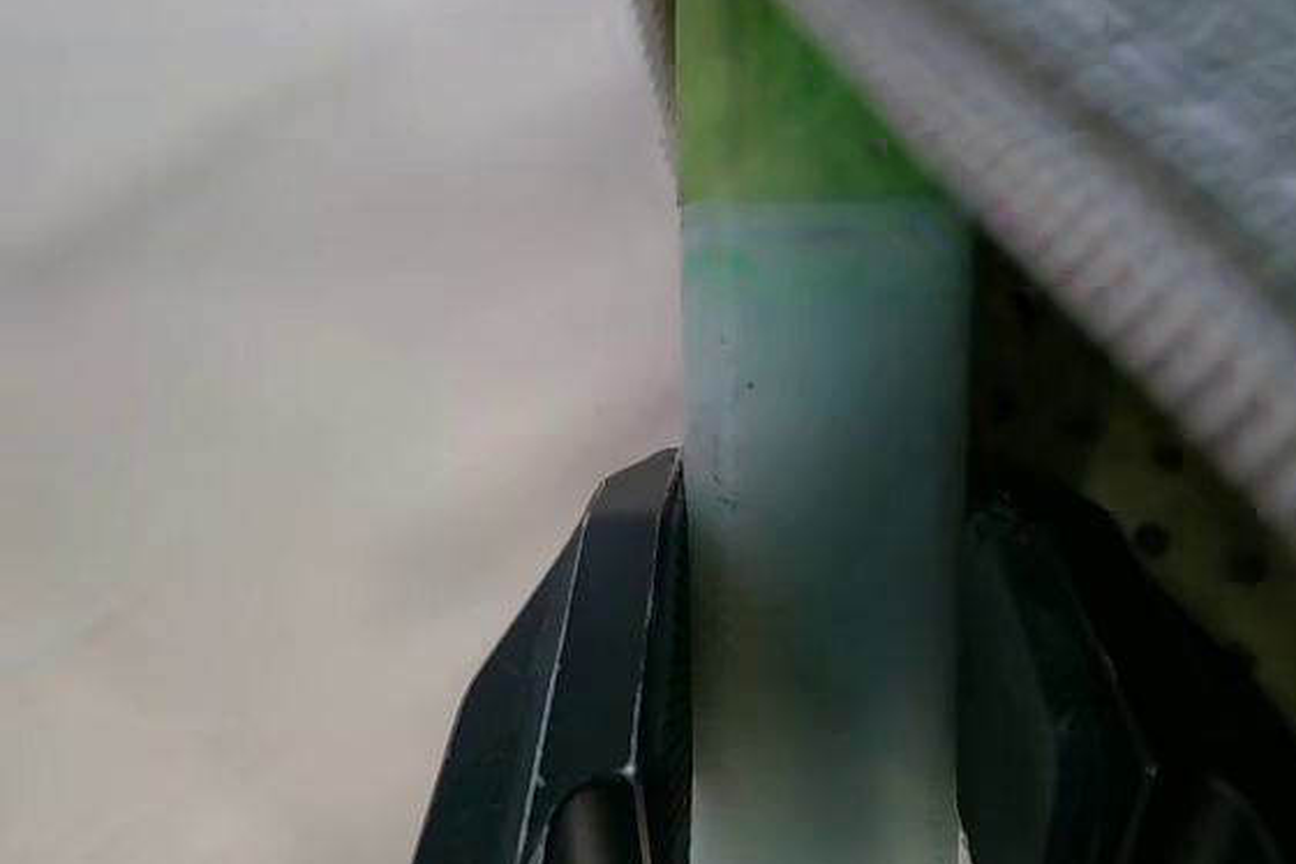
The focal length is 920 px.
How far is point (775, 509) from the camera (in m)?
0.077
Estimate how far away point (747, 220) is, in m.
0.074
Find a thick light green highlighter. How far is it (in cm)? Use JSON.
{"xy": [821, 537], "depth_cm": 7.7}
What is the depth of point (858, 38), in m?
0.060
